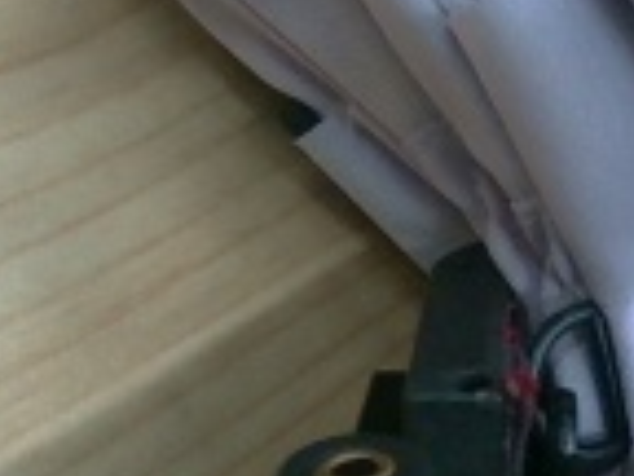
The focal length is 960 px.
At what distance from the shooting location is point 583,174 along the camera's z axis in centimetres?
7.4

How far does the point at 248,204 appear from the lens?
11.6 centimetres

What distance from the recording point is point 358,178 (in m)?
0.099

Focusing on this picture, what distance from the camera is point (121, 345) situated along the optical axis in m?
0.105

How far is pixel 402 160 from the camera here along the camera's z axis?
0.306 ft

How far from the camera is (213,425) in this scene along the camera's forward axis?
0.105 m

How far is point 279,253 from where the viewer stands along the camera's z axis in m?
0.115

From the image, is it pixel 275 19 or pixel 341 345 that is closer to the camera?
pixel 275 19

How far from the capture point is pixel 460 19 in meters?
0.077

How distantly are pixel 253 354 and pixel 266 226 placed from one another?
1.6cm

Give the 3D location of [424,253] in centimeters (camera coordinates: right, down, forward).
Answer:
(1.2, 0.2, 10.2)

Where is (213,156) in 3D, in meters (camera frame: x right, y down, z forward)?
(-0.011, -0.009, 0.117)

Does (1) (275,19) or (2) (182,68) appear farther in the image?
(2) (182,68)

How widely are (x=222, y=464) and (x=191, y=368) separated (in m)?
0.011

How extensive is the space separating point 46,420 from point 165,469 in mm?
12

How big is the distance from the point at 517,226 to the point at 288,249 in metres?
0.037

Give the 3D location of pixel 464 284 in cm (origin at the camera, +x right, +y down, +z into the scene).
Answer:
(1.4, 0.4, 8.9)

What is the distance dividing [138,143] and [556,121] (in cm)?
5.6

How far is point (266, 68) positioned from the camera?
108 mm
